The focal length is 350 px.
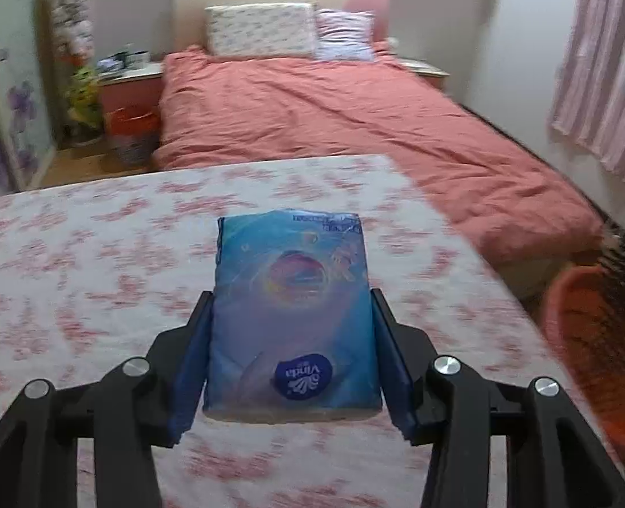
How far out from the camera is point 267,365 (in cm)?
9.6

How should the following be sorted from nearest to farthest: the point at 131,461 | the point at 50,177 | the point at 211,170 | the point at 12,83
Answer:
1. the point at 131,461
2. the point at 211,170
3. the point at 12,83
4. the point at 50,177

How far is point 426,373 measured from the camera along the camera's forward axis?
0.256 ft

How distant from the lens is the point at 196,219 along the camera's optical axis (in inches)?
14.45

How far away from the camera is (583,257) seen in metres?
1.11

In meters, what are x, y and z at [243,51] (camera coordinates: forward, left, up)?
(1.746, 0.388, 1.151)

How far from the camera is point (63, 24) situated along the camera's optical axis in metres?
1.30

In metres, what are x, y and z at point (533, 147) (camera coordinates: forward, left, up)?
(2.355, -1.807, 0.806)

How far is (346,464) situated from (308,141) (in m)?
0.98

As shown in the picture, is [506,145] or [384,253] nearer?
[384,253]

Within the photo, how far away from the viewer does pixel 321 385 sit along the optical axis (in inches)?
3.72

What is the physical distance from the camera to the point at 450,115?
1467 millimetres

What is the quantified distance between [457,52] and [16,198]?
319.6 cm

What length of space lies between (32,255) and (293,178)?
13.07 inches

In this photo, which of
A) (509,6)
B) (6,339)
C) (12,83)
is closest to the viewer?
(6,339)

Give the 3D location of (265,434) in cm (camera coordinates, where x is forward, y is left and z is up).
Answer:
(21.6, 3.0, -12.3)

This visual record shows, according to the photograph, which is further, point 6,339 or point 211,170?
point 211,170

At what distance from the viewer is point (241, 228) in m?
0.12

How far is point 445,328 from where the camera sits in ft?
0.98

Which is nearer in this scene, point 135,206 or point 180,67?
point 135,206

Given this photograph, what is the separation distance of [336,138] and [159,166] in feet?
1.94

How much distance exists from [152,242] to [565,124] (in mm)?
2741
